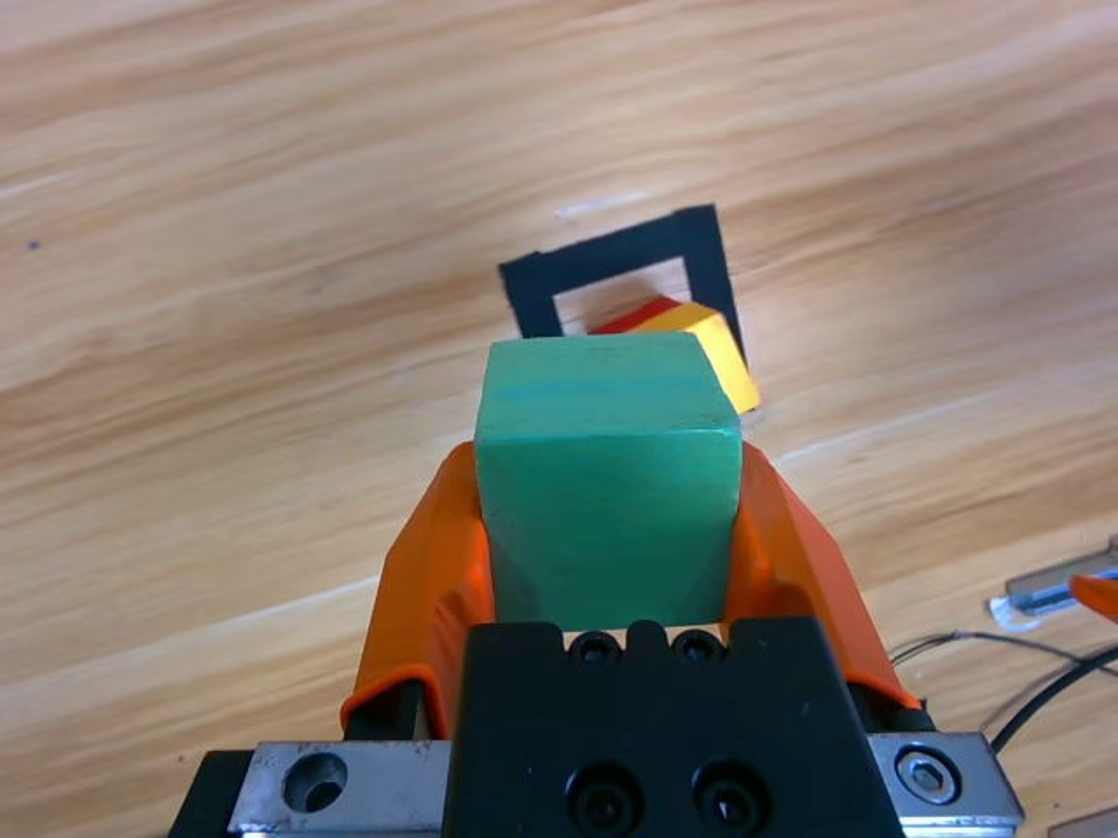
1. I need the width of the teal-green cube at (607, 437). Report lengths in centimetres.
4.2 cm
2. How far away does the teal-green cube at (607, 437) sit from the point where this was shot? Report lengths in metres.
0.108 m
